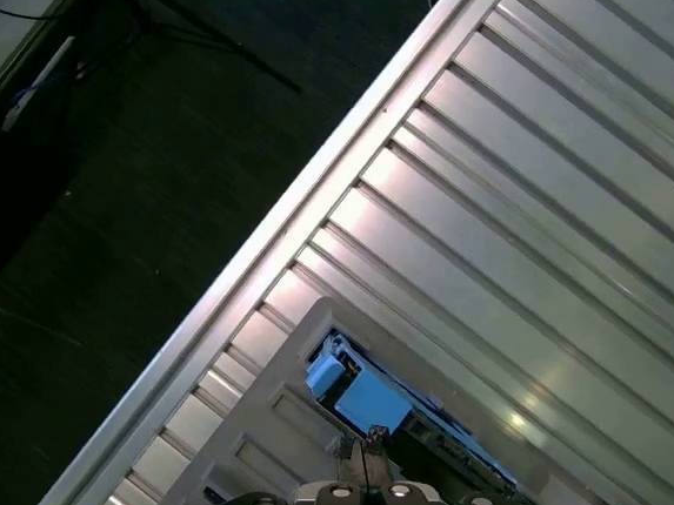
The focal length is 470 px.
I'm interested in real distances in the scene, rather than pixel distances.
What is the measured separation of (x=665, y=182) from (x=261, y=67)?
1.010 metres

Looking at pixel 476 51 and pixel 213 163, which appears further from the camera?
pixel 213 163

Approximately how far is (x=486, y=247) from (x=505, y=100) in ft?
0.384

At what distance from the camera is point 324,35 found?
1.210 m

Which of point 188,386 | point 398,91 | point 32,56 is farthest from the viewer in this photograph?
point 32,56

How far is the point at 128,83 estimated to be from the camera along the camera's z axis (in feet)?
3.885

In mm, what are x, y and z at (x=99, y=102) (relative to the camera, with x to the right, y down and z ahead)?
(-605, -382, 1178)

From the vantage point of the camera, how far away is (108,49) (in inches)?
44.02

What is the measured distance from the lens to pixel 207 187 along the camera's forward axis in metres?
1.163

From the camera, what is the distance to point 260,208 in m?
1.155

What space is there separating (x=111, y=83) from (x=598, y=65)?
1165 mm

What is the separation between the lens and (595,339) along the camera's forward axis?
35.5cm

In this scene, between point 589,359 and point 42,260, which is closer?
point 589,359

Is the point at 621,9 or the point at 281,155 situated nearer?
the point at 621,9

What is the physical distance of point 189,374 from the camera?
34.6 centimetres

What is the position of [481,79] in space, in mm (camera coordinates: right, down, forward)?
(113, -136, 368)

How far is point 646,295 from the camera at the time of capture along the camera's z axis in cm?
35.9

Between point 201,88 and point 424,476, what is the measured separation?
118.0 cm

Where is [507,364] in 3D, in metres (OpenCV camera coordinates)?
(0.130, 0.086, 0.354)

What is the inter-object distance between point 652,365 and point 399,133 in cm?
26.5

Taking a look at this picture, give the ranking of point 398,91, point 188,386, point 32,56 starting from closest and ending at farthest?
1. point 188,386
2. point 398,91
3. point 32,56

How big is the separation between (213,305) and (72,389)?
0.993 metres

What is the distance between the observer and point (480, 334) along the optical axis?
0.354 m
